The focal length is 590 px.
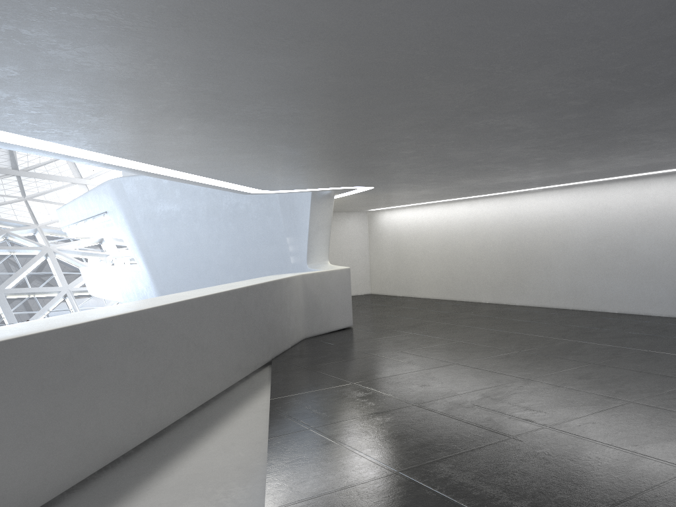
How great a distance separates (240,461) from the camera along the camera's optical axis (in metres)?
6.85

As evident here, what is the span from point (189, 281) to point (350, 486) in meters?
18.8

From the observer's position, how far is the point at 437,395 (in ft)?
29.5

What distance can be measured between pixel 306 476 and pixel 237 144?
440cm

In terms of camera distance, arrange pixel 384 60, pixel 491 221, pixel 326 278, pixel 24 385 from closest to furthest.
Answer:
pixel 384 60 < pixel 24 385 < pixel 326 278 < pixel 491 221

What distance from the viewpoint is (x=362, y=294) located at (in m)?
27.2

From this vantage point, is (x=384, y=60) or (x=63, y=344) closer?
(x=384, y=60)

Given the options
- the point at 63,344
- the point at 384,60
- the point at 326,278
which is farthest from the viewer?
the point at 326,278

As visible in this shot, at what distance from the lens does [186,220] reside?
23441 millimetres

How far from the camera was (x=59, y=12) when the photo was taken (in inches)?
139

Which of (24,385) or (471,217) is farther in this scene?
(471,217)

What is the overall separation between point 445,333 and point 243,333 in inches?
233

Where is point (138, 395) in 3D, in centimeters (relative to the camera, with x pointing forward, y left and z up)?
(742, 253, -179)

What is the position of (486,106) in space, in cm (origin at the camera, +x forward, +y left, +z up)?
(692, -176, 174)

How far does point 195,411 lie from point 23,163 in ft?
161

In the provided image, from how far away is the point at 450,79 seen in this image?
5.62 meters

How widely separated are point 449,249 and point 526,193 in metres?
4.24

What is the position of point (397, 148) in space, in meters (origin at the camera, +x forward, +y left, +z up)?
(9.50, -0.96, 1.70)

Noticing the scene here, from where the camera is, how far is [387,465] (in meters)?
6.26

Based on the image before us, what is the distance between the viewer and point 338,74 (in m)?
5.18

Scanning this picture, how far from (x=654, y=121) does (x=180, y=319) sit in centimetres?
746

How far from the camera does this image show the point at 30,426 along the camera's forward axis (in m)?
5.60
